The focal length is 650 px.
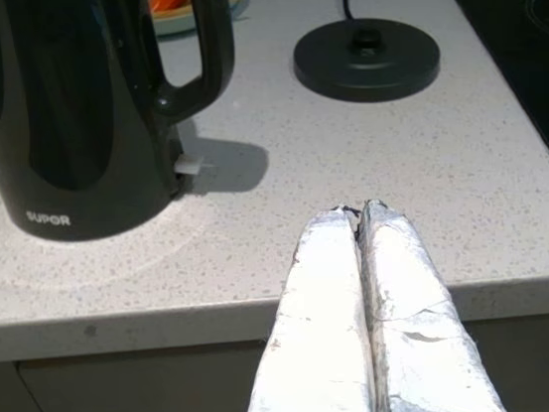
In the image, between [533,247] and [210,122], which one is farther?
[210,122]

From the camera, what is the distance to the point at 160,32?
2.248ft

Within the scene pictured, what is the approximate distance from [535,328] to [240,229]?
22.4 cm

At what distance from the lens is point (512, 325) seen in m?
0.447

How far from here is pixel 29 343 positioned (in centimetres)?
41.8

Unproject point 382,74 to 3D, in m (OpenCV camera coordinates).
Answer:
(0.095, -0.113, 0.571)

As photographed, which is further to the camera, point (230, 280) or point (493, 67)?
point (493, 67)

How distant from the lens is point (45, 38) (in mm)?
364

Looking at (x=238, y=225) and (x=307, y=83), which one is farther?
(x=307, y=83)

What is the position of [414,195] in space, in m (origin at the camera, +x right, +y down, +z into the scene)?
(0.103, -0.007, 0.472)

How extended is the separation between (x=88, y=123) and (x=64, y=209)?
71mm

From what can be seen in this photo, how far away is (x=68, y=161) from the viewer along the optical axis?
412mm

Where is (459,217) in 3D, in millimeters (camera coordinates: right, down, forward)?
(131, 9, 451)

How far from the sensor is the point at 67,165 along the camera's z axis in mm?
415

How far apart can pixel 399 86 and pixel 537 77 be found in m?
0.122

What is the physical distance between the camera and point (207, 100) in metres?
0.417

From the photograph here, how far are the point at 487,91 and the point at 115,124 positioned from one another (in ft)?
1.067

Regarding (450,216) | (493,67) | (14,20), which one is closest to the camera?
(14,20)

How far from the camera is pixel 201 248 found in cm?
44.7

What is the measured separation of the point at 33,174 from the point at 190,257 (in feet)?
0.372

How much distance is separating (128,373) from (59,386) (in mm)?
53

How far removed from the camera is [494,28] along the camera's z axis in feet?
2.081

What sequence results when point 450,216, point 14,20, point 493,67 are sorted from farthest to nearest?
point 493,67 → point 450,216 → point 14,20
